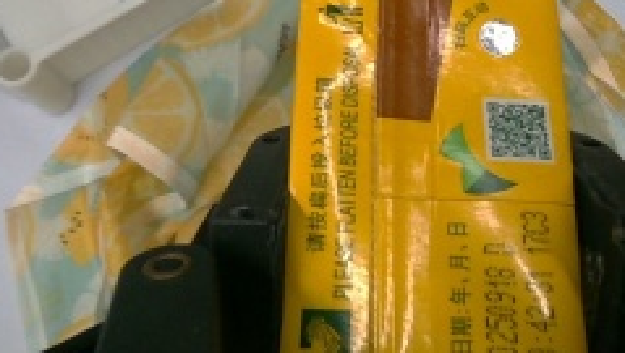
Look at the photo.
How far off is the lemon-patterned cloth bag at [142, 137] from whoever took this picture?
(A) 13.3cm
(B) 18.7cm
(B) 18.7cm

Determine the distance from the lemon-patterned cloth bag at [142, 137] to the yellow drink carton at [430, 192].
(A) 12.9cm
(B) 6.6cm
(A) 12.9cm

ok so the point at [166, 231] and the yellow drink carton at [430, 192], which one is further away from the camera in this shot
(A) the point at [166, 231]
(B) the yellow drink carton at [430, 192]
(A) the point at [166, 231]

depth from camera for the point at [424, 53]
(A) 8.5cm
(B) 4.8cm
(A) 8.5cm

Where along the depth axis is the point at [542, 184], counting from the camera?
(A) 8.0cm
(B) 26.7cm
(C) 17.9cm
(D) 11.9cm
(A) 8.0cm

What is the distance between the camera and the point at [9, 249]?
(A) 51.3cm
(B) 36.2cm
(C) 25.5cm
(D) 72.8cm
(C) 25.5cm

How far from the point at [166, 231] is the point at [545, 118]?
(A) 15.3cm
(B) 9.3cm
(A) 15.3cm

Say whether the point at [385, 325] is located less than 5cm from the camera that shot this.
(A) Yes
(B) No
(B) No

